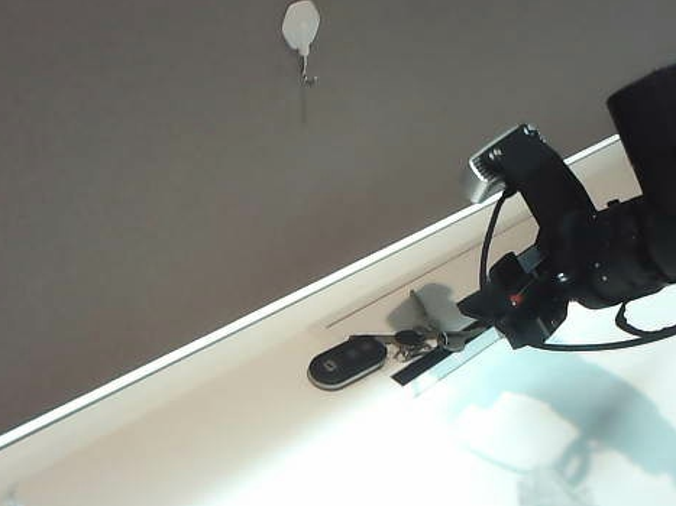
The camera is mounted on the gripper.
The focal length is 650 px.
Determine whether the surface at (597, 28) or the surface at (158, 333) is closer to the camera.

The surface at (158, 333).

I'm checking: the keys at pixel (375, 354) further than 34 centimetres from the camera? (yes/no)

Yes.

Determine whether the surface at (258, 444) is located at a distance greater than 30 centimetres from the camera. (yes/no)

Yes.

